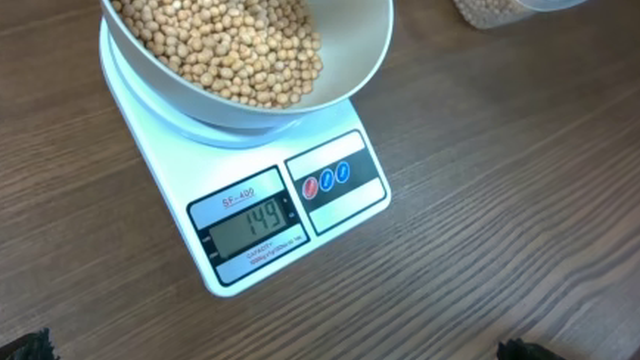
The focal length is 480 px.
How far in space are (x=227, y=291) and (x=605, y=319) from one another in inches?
13.88

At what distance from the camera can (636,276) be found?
47.3 centimetres

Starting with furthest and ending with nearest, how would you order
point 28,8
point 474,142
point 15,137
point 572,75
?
point 572,75, point 474,142, point 28,8, point 15,137

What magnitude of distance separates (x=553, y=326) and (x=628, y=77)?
1.060 ft

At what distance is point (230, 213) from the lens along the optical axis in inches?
11.43

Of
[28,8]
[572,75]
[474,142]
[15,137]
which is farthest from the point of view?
[572,75]

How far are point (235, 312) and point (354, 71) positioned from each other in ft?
0.533

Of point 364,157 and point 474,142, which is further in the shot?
point 474,142

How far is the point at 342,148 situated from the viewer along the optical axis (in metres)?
0.339

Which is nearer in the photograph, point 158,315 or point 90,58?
point 158,315

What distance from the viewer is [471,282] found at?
0.384 metres

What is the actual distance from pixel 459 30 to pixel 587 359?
31.2 cm

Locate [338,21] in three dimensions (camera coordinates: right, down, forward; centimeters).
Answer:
(1.1, -10.3, 31.5)

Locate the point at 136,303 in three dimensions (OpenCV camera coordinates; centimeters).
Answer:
(-10.7, 7.2, 27.1)

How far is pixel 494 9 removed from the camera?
0.432m

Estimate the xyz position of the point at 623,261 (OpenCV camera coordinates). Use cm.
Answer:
(28.8, 7.8, 47.1)

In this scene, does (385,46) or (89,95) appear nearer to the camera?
(385,46)

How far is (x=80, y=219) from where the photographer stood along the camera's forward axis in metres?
0.270

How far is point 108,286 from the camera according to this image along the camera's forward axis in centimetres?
26.7

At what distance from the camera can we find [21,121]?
0.271 m

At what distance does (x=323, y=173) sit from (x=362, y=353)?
4.94 inches

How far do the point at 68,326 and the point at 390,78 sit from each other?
29.9cm

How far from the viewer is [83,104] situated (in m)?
0.289
